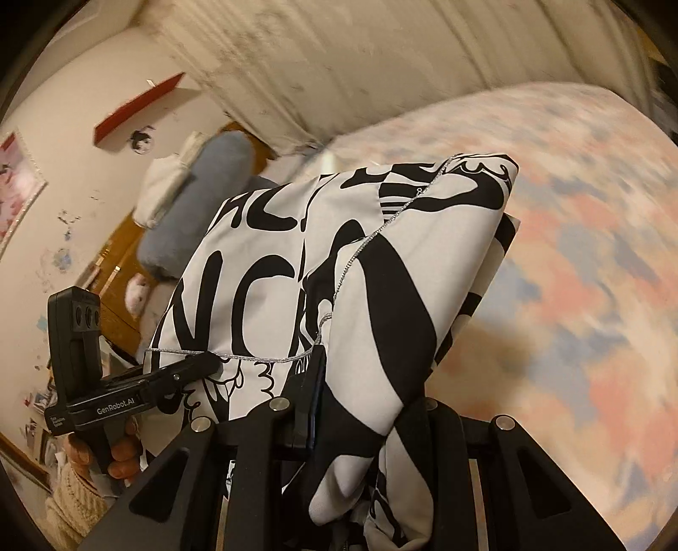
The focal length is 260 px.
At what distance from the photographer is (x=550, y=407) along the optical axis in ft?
0.674

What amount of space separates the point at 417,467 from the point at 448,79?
151.7cm

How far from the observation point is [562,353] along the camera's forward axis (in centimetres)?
22.9

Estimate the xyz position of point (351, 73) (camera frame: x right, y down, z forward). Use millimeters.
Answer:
(45, -1219, 1088)

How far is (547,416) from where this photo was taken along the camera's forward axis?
202mm

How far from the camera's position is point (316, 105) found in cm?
135.0

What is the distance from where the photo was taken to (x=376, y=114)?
1.275 metres

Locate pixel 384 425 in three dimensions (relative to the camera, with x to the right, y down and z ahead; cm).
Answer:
(1.2, 3.9, 6.8)

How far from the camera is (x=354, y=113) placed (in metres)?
1.323

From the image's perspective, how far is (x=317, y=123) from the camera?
146.6 centimetres

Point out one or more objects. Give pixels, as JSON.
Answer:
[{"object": "grey bolster", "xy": [199, 203]}]

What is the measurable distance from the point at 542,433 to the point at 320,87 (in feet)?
5.802

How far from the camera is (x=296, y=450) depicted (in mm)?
65

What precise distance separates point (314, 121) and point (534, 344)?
1743 millimetres
